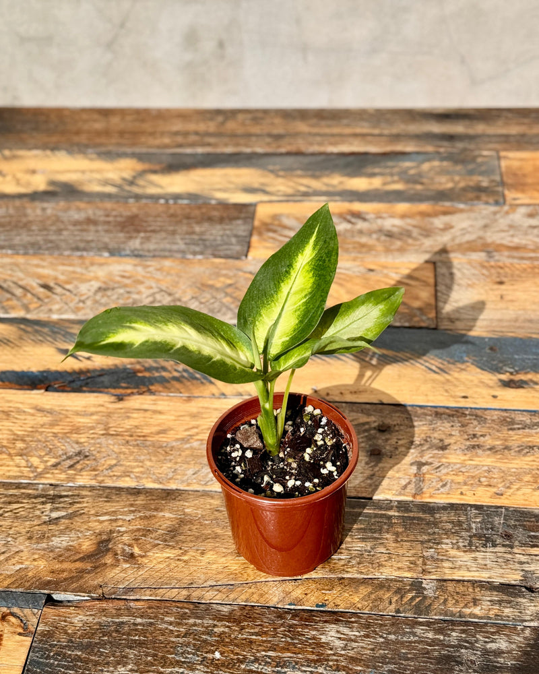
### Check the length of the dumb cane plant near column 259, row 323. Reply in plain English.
At full length, the dumb cane plant near column 259, row 323 measures close to 234 mm.

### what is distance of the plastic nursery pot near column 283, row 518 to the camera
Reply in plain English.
The camera is separated from the plastic nursery pot near column 283, row 518 by 822 mm.

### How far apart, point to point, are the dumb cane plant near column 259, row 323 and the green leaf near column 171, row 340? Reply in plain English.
The straight-line distance between the dumb cane plant near column 259, row 323 and the green leaf near column 171, row 340 is 84 mm.

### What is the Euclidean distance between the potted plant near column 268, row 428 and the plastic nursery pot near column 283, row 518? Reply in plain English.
The 3D distance between the potted plant near column 268, row 428 and the plastic nursery pot near column 283, row 518 comes to 65 mm.

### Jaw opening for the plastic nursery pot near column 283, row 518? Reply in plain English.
A grasp on the plastic nursery pot near column 283, row 518 requires a jaw opening of about 87 mm.

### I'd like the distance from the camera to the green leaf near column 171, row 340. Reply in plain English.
In camera coordinates, the green leaf near column 171, row 340 has a depth of 751 mm.

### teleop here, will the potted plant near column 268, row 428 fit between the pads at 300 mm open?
Yes.

